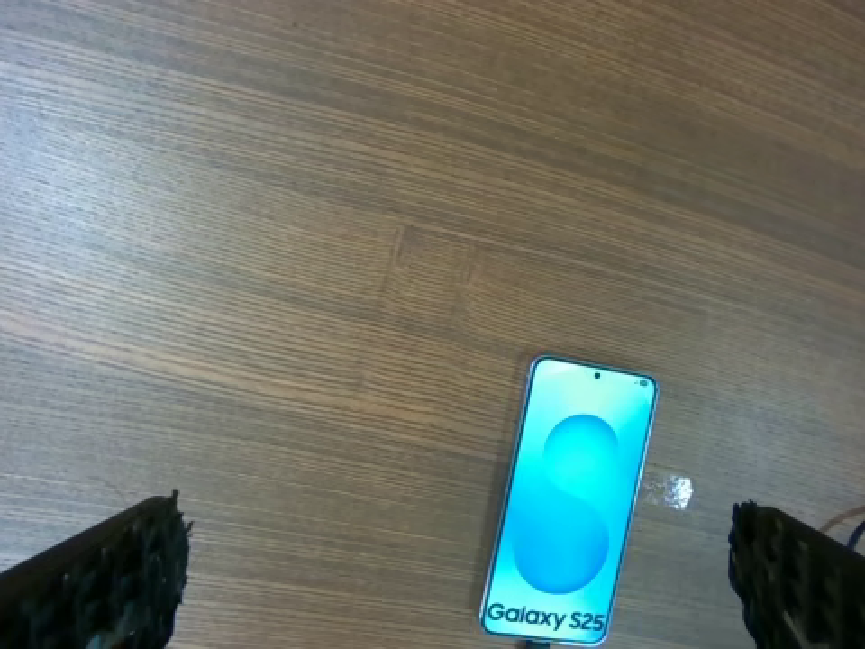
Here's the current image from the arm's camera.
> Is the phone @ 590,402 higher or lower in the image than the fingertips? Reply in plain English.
The phone @ 590,402 is higher in the image.
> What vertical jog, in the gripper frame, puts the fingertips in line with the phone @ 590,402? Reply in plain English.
It's 9.6 centimetres down.
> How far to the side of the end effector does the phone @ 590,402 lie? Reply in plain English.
Close to 6.2 centimetres to the right.
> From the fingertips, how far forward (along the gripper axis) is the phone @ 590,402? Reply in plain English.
The phone @ 590,402 is 18.2 centimetres ahead.
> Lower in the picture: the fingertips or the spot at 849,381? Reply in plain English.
In the picture, the fingertips appear lower than the spot at 849,381.
